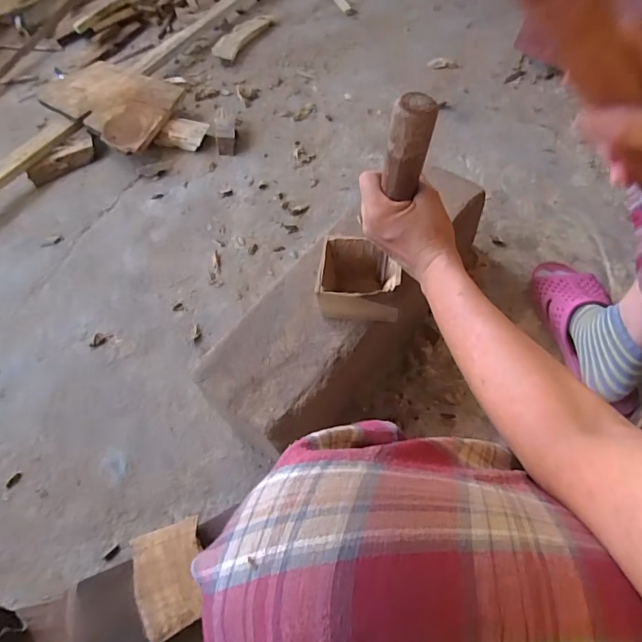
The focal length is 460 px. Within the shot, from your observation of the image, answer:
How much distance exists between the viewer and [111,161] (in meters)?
1.024

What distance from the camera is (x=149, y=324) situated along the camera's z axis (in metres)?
0.788

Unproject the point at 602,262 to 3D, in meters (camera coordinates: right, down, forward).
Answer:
(0.473, -0.100, 0.729)

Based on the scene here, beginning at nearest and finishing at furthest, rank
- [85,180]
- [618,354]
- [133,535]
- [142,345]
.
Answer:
[618,354]
[133,535]
[142,345]
[85,180]

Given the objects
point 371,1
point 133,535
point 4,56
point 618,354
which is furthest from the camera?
point 4,56

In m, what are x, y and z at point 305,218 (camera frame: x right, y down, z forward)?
(-0.025, -0.194, 0.857)

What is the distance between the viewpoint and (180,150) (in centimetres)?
100.3

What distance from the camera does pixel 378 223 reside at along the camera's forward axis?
0.424 m

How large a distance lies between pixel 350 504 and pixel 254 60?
1.231 meters

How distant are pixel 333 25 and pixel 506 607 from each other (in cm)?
141.3

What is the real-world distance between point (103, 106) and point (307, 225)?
58.1 centimetres

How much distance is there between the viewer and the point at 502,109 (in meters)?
0.965

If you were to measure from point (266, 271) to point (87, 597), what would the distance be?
0.496m

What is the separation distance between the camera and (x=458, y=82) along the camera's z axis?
3.435 feet

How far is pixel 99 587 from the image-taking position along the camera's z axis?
0.569 m

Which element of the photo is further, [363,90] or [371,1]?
[371,1]

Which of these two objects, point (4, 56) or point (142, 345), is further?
point (4, 56)

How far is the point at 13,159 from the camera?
1.019 meters

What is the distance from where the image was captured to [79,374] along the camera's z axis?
0.758 meters

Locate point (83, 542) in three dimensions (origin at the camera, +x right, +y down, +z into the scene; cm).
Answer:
(-29.8, 27.8, 63.6)

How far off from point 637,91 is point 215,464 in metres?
0.620

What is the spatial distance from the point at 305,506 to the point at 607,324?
0.537 meters

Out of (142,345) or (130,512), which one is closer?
(130,512)
